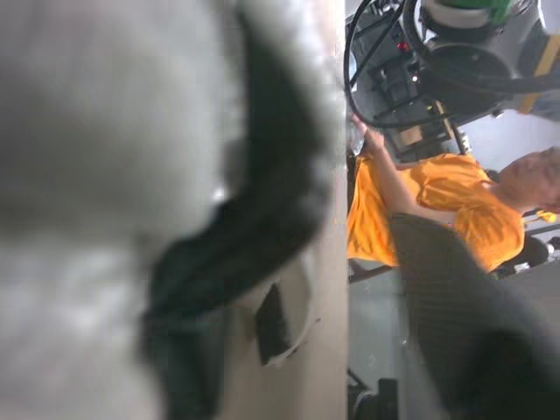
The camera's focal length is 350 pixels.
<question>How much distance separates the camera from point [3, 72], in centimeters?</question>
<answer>6.4 cm.</answer>
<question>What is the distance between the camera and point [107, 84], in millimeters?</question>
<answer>68 mm.</answer>
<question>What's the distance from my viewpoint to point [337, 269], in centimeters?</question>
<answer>19.9 cm.</answer>
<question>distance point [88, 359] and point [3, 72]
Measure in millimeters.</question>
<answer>58 mm.</answer>
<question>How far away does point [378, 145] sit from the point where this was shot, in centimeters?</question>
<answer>102.9 cm.</answer>
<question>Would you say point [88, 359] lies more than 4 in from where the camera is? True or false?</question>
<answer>False.</answer>
